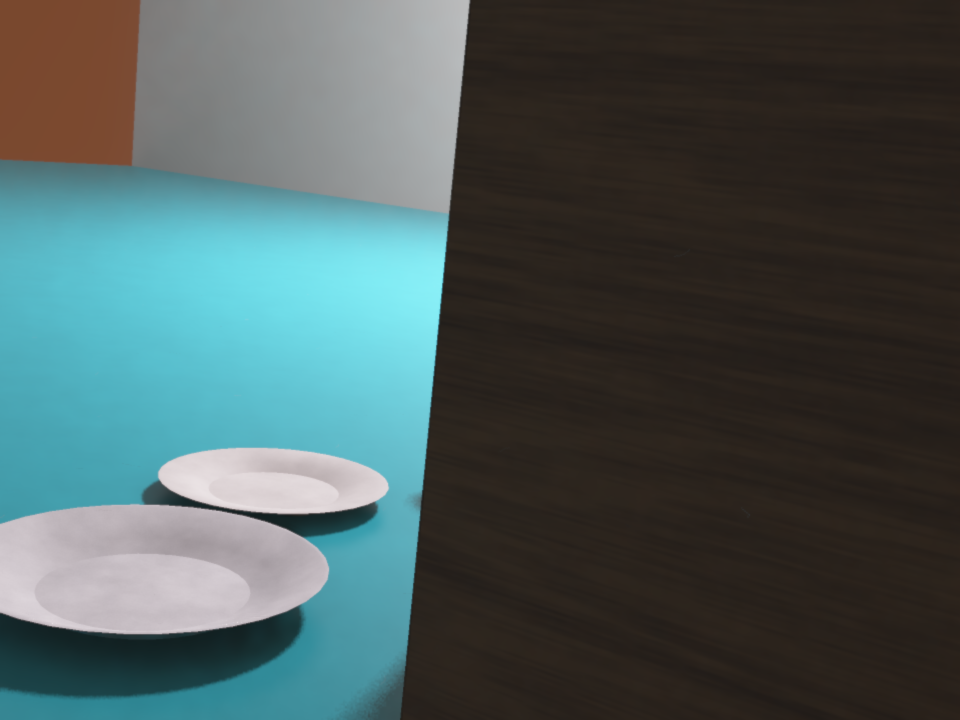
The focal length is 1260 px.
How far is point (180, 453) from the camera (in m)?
1.16
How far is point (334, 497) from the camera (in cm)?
106.2
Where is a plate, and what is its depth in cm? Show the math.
Pixel: (273, 481)
Endpoints: (162, 482), (386, 482)
Span in pixels = 386 - 162 = 224 px
Physical span ≈ 18.8 cm
Depth = focal length × physical span / span in pixels = 1260 × 18.8 / 224 = 105.8 cm
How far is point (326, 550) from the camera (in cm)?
94.2
